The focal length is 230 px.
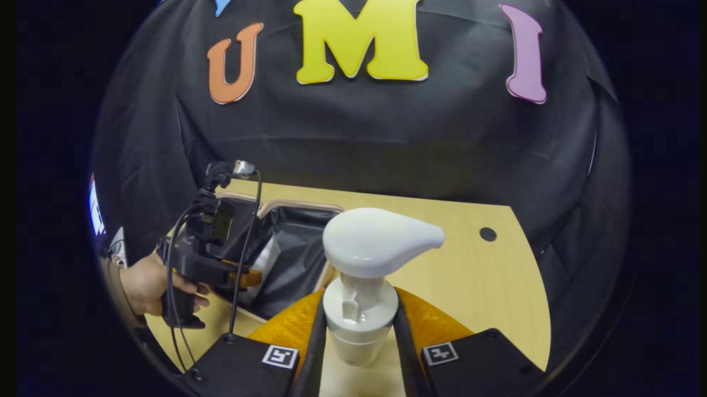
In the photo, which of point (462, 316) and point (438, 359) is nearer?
point (438, 359)

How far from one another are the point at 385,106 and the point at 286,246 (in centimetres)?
48.9

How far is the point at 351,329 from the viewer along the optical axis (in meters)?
0.10

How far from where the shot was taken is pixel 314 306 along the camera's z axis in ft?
0.39

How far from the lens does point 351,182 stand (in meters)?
0.79

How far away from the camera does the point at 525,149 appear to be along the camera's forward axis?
551 mm

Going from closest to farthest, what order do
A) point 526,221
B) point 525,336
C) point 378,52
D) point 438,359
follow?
point 438,359 < point 525,336 < point 378,52 < point 526,221

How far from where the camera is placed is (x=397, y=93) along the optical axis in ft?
1.88

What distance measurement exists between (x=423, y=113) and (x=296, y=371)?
0.66m

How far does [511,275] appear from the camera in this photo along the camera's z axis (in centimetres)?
40.7

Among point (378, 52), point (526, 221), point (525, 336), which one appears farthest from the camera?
point (526, 221)

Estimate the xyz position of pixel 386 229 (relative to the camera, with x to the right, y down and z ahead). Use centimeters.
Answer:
(1.4, 1.4, 9.5)

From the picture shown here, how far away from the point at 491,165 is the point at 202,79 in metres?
1.14

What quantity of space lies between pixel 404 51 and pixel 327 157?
0.44 m

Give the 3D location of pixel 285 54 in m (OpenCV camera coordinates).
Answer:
(-0.213, -0.518, 0.582)

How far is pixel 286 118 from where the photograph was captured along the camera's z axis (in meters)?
0.70

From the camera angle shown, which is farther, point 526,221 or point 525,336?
point 526,221

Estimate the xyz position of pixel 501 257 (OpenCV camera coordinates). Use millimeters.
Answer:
(351, 155, 459)

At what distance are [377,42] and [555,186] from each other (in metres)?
0.76

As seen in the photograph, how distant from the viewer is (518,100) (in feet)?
1.56

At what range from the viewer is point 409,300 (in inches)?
4.61

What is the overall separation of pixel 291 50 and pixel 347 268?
0.76 metres

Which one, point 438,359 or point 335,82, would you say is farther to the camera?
point 335,82
